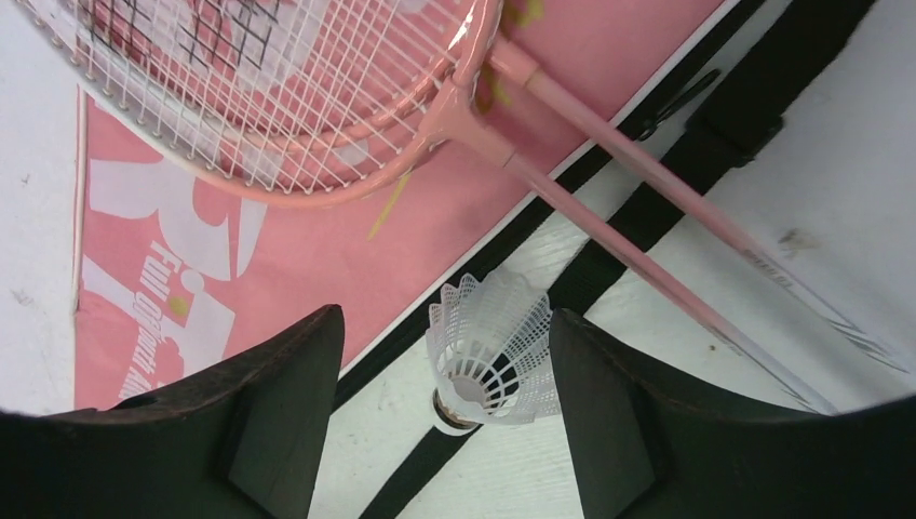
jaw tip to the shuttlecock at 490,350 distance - 7.3cm.
